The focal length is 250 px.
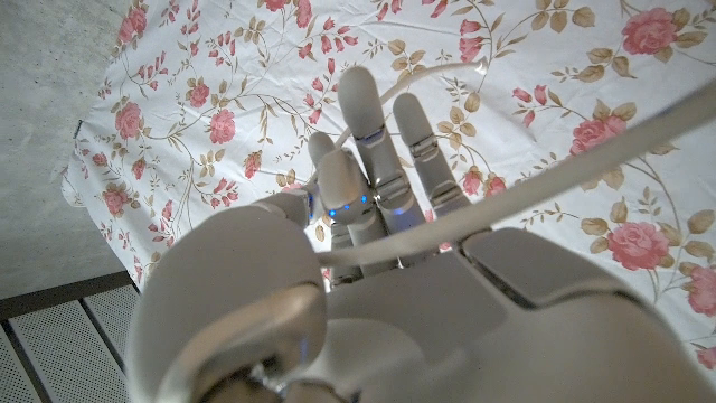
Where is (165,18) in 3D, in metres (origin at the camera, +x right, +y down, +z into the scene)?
(-0.391, -0.362, 0.517)

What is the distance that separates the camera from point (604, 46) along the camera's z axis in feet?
0.922

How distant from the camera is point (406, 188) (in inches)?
4.46

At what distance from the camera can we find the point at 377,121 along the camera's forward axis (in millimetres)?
113

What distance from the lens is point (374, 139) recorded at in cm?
11.5

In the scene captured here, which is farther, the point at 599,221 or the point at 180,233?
the point at 180,233

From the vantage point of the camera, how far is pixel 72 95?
26.21 inches

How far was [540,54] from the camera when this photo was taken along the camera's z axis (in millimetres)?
299

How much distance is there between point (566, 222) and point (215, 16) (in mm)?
641

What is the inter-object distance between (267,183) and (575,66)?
1.428 feet

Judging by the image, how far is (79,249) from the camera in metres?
0.959

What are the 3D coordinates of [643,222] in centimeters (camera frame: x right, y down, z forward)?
(30.9, 1.3, 26.6)

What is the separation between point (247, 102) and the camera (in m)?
0.439

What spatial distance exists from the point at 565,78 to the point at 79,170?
3.149 feet

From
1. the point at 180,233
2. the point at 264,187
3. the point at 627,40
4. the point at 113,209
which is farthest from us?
the point at 113,209

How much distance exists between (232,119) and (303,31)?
0.607 feet

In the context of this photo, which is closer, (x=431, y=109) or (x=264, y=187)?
(x=431, y=109)
